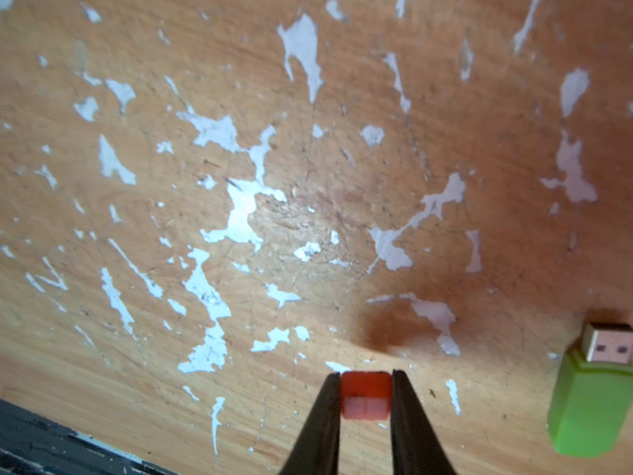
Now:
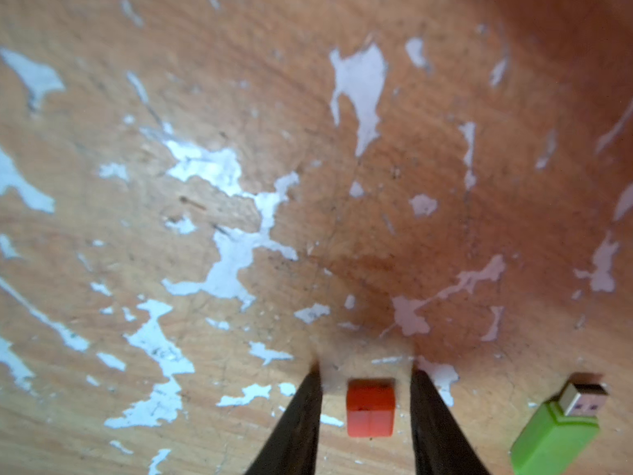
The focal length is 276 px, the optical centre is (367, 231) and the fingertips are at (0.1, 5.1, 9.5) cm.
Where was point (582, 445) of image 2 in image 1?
[626, 403]
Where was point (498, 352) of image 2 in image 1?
[490, 286]
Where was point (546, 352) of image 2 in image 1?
[545, 284]
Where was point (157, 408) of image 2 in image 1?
[210, 353]
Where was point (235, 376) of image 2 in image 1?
[261, 319]
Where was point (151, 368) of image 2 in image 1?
[202, 312]
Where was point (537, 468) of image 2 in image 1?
[577, 438]
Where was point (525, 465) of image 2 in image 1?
[559, 435]
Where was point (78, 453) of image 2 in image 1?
[164, 397]
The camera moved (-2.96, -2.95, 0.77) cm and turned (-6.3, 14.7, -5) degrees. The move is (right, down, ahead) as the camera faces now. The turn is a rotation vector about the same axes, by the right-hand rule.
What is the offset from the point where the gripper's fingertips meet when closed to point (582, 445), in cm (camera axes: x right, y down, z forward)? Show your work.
In image 1: (626, 403)
Lens distortion: small
Without the rotation = (626, 403) rotated by (6.3, -14.7, 5) degrees = (497, 354)
Shift in y = 354 - 445 = -91 px
Pixels from centre = 354 - 231 = 123 px
Depth = (focal length * move down - pixels from centre * move ahead) / shift = (276 * (-2.95) - 123 * 0.77) / (-91) = (-814.2 - 94.71) / (-91) = -908.91 / (-91) = 10.0 cm
Right of the camera ≈ 7.8 cm
Down from the camera ≈ 7.3 cm
From the fingertips = (right, down, depth) - fingertips = (7.8, 7.3, 10.0) - (0.1, 5.1, 9.5) = (7.7, 2.2, 0.5) cm
Would the fingertips close on that exact spot? no
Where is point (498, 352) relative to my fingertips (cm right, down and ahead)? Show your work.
In image 1: (490, 286)
Lens distortion: small
Without the rotation = (490, 286) rotated by (6.3, -14.7, 5) degrees = (408, 259)
Shift in y = 259 - 352 = -93 px
Pixels from centre = 259 - 231 = 28 px
Depth = (focal length * move down - pixels from centre * move ahead) / shift = (276 * (-2.95) - 28 * 0.77) / (-93) = (-814.2 - 21.56) / (-93) = -835.76 / (-93) = 9.0 cm
Right of the camera ≈ 4.3 cm
Down from the camera ≈ 3.7 cm
From the fingertips = (right, down, depth) - fingertips = (4.3, 3.7, 9.0) - (0.1, 5.1, 9.5) = (4.2, -1.4, -0.5) cm
Would the fingertips close on that exact spot? maybe
